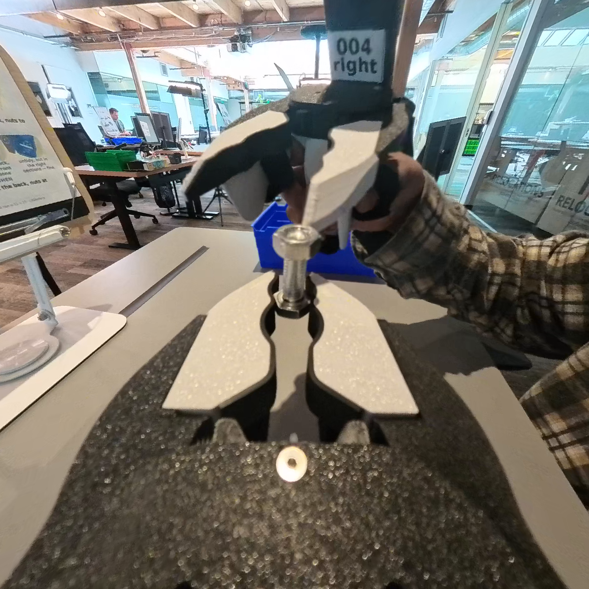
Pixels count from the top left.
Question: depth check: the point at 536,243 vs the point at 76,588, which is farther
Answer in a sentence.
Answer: In terms of distance to the camera, between the point at 536,243 and the point at 76,588 the larger belongs to the point at 536,243.

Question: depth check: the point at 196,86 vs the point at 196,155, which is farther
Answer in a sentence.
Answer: In terms of distance to the camera, between the point at 196,86 and the point at 196,155 the larger belongs to the point at 196,155.

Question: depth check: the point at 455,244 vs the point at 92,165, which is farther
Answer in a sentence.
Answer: In terms of distance to the camera, between the point at 455,244 and the point at 92,165 the larger belongs to the point at 92,165.

